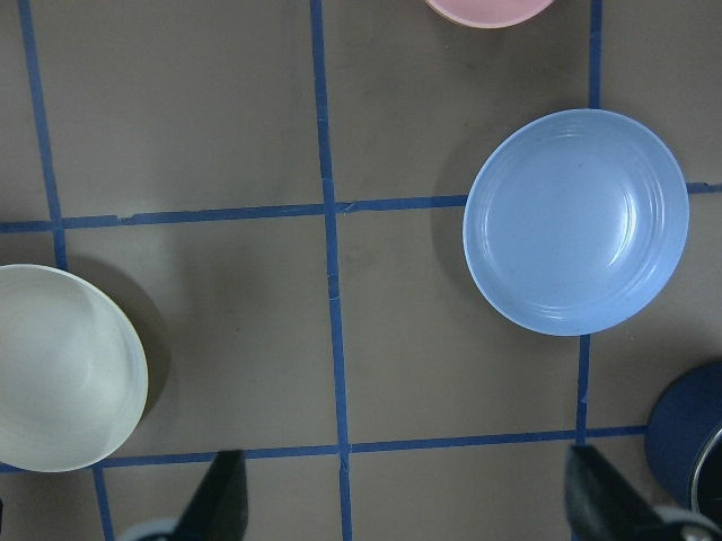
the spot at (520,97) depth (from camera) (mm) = 461
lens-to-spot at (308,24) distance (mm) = 445
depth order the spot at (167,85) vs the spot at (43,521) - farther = spot at (43,521)
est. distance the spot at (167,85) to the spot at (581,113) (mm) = 354
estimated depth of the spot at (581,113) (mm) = 442
